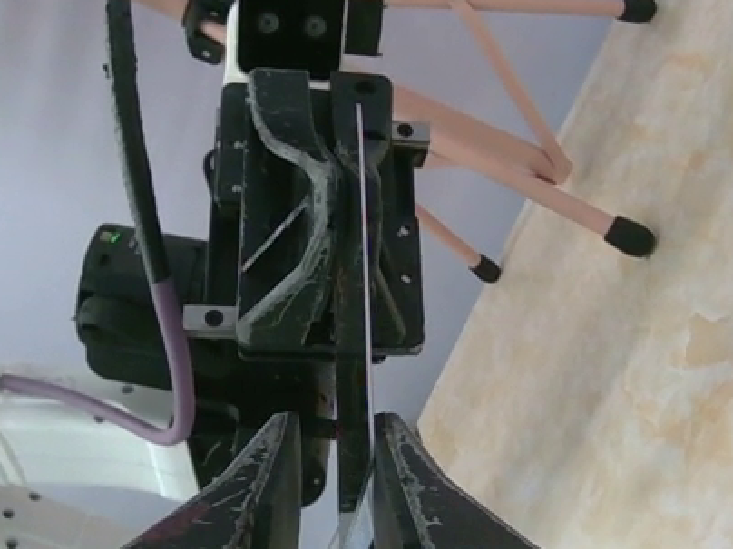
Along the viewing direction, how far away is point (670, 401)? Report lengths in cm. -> Approximately 40.0 cm.
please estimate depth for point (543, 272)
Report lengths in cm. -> The camera is 60.7 cm from point (543, 272).
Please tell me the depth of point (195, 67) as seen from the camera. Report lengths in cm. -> Approximately 69.1 cm.
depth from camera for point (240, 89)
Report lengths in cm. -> That's 28.4 cm.
